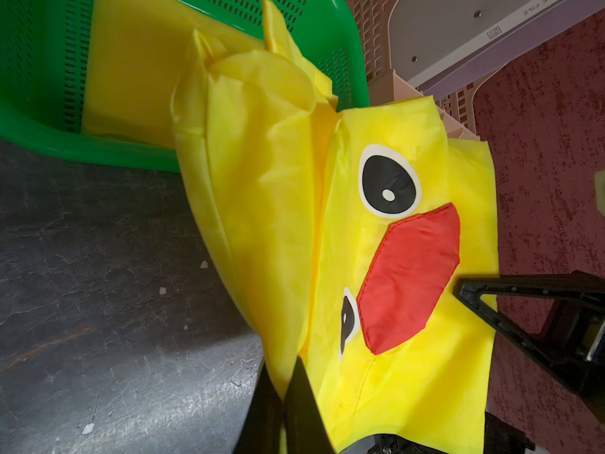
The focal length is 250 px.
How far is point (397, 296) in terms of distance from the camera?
0.675 ft

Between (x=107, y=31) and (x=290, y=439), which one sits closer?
(x=290, y=439)

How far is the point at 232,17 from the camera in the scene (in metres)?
0.331

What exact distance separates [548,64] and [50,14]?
2.743 feet

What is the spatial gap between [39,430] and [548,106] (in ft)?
2.960

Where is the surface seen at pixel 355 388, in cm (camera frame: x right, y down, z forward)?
(3.9, 11.4, 19.7)

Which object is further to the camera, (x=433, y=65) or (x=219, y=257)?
(x=433, y=65)

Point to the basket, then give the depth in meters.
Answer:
[20, 126], 0.134 meters

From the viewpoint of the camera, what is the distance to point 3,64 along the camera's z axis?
16.2 cm

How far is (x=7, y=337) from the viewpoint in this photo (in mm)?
180

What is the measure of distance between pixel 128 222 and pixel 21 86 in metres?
0.126

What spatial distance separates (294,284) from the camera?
0.284 feet

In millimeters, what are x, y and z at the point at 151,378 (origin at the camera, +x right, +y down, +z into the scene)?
(-146, 137, 235)

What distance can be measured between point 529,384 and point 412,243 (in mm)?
638

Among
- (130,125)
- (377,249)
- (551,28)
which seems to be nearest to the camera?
(377,249)

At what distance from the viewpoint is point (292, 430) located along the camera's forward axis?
64 millimetres

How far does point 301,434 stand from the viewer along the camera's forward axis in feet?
0.201

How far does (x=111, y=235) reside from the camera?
0.231 metres
